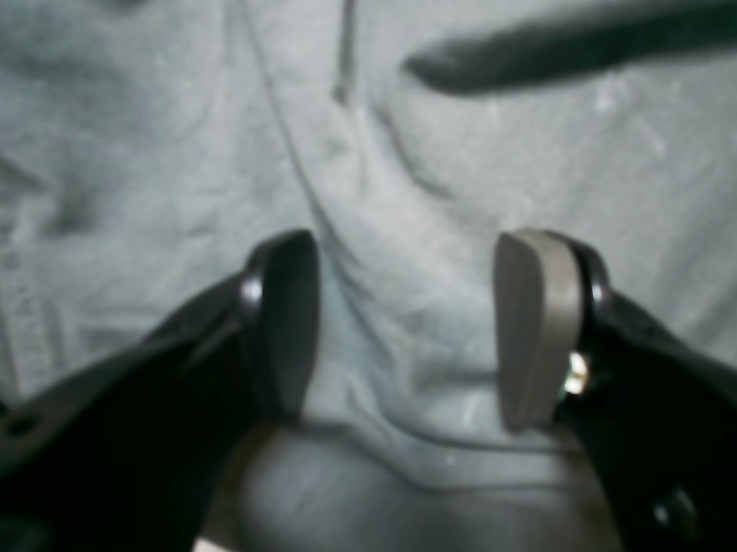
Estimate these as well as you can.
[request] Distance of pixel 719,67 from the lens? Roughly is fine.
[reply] About 0.11 meters.
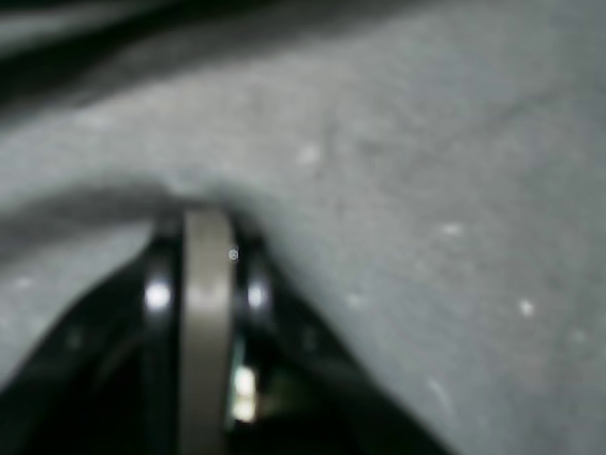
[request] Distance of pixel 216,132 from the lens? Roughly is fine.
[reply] About 0.12 meters.
